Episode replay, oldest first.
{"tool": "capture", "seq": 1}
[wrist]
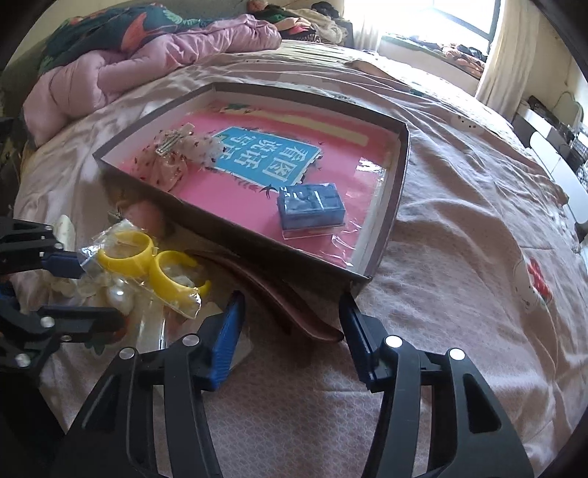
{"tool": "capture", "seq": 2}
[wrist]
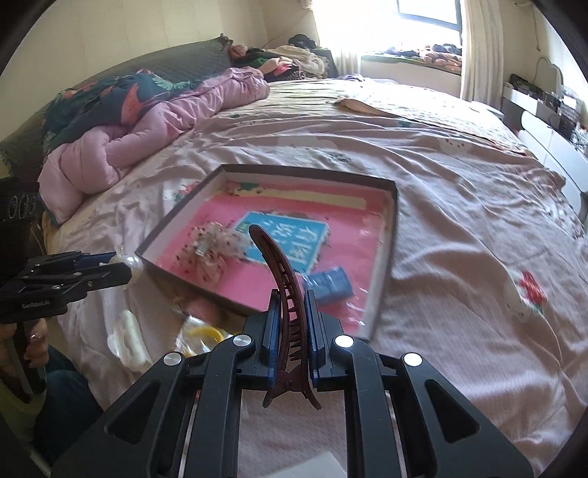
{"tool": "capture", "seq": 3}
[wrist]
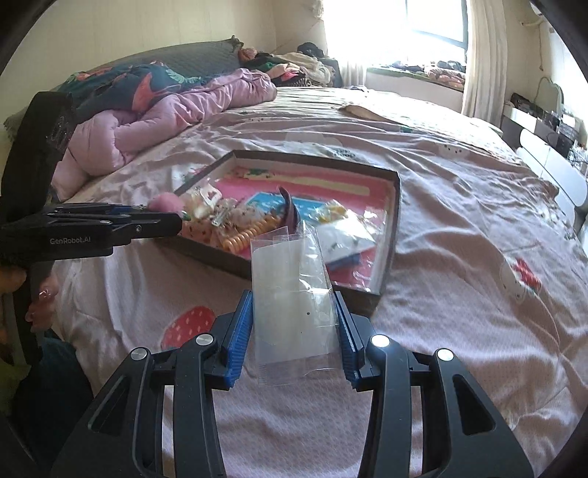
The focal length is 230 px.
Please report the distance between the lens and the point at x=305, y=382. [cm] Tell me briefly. It's about 14.7 cm away.
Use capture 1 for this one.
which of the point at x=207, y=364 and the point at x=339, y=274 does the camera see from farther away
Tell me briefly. The point at x=339, y=274, it's more distant.
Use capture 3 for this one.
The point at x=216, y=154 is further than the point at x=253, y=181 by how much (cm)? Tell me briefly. Depth difference is 9.2 cm.
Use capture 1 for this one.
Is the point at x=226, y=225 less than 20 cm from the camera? yes
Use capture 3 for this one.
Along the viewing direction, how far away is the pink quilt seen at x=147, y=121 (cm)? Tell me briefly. Somewhere near 61.4 cm.
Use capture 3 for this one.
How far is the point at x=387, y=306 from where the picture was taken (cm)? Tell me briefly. About 19.3 cm from the camera.
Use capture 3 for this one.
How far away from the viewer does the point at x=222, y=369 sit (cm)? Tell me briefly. Looks like 6.7 cm.
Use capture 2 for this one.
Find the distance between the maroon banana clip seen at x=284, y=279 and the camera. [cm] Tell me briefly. Close to 10.9 cm.
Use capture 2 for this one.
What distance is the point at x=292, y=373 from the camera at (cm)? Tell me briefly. It's 9.0 cm away.
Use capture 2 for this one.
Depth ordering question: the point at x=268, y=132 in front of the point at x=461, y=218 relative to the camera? no
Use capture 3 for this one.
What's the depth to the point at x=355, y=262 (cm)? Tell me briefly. 21.1 cm, roughly.
